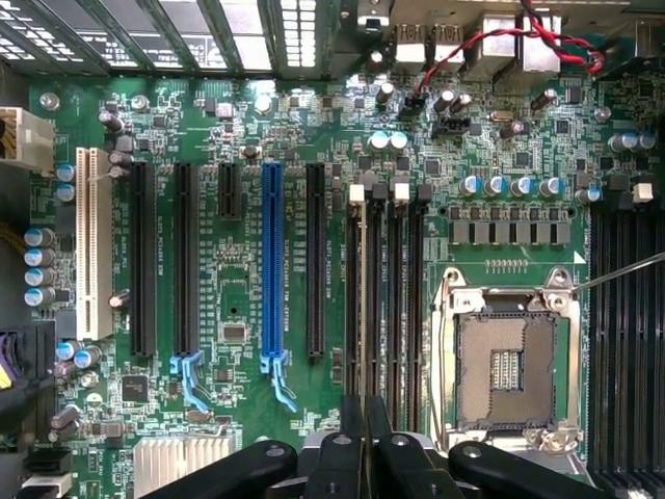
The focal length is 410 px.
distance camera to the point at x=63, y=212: 192 mm
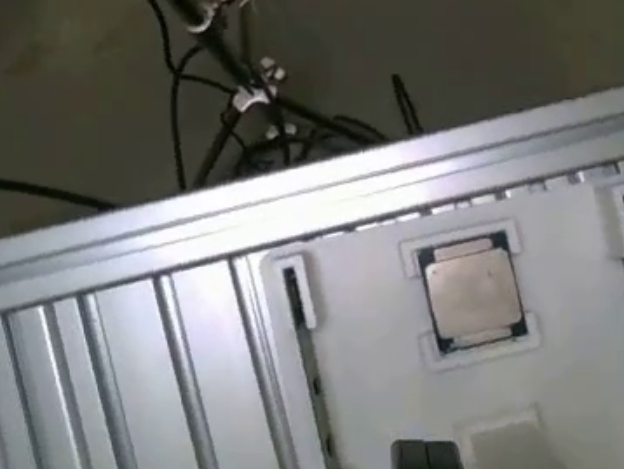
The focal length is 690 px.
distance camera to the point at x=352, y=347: 345 mm
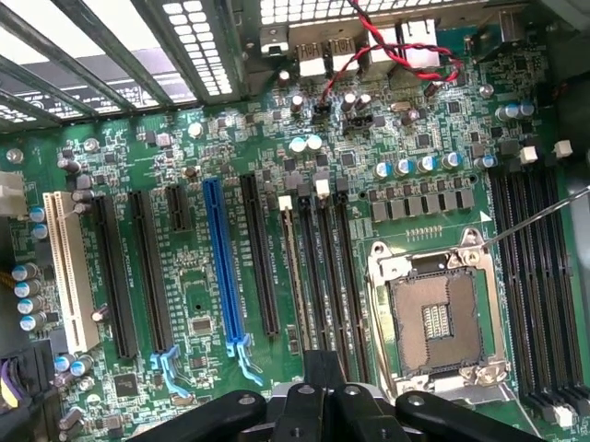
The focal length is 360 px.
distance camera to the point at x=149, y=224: 203 mm
